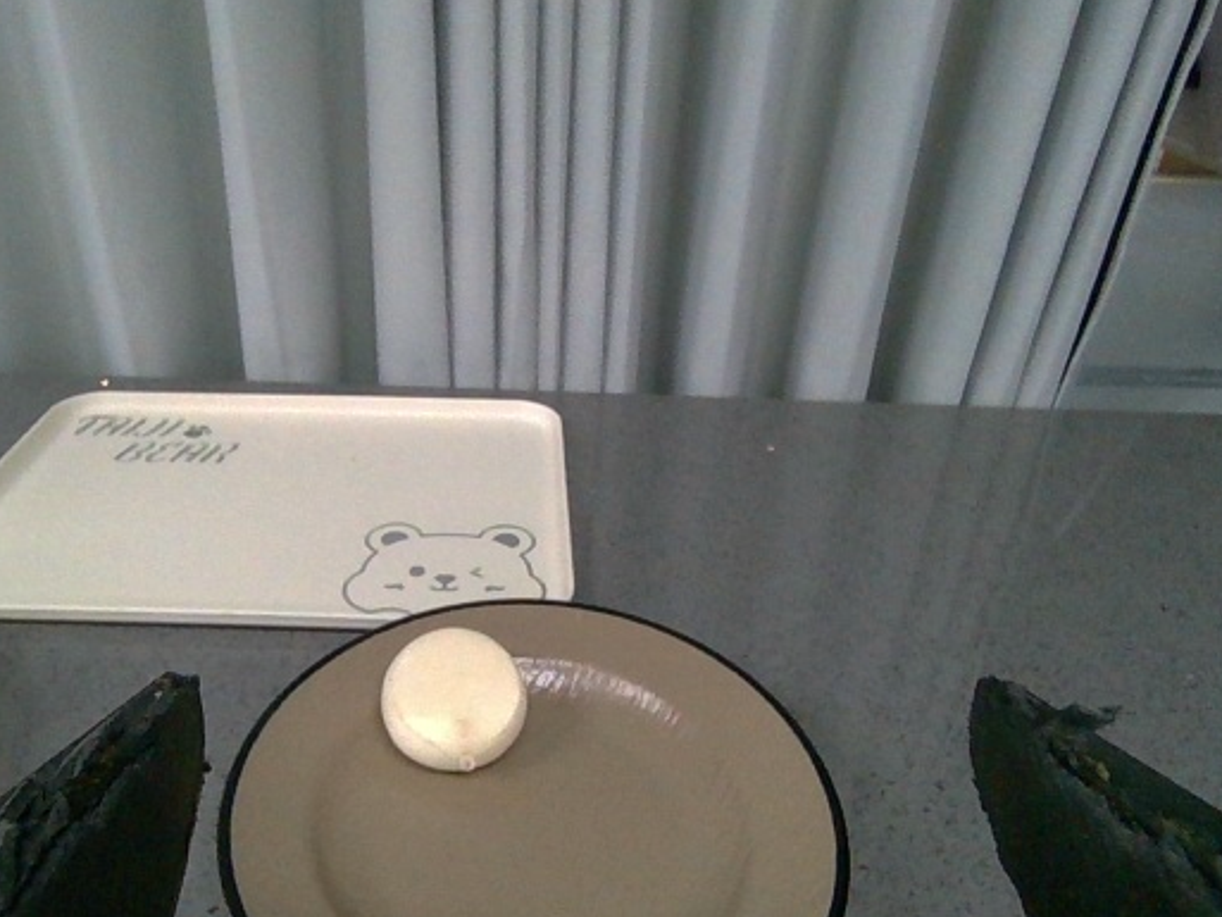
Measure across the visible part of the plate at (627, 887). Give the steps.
Real span ≈ 22.1 cm
Edges: (220, 827), (844, 827)
Span in the image = 844 - 220 = 624 px
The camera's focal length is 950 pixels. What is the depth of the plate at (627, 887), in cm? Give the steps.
Depth = focal length · real span / span in the image = 950 · 22.1 / 624 = 33.6 cm
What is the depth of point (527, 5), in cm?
60.1
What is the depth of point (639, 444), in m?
0.69
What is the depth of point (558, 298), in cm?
71.6
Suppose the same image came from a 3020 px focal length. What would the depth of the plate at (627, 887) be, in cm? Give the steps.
Depth = focal length · real span / span in the image = 3020 · 22.1 / 624 = 107.0 cm
